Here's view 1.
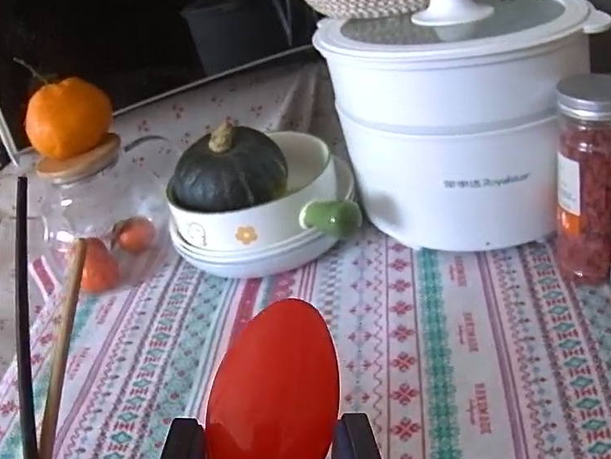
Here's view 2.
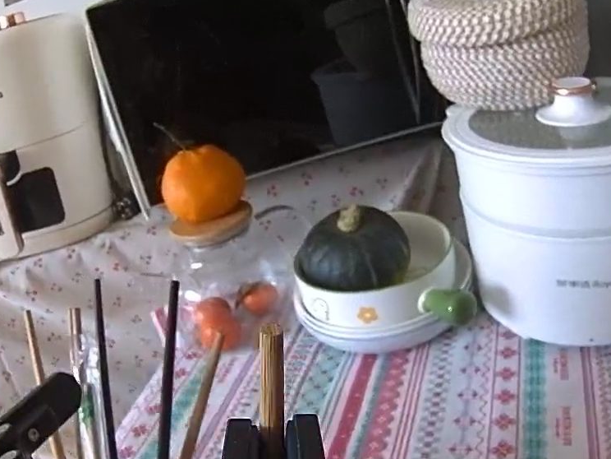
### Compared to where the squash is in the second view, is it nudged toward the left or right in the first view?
left

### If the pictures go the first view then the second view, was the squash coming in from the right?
no

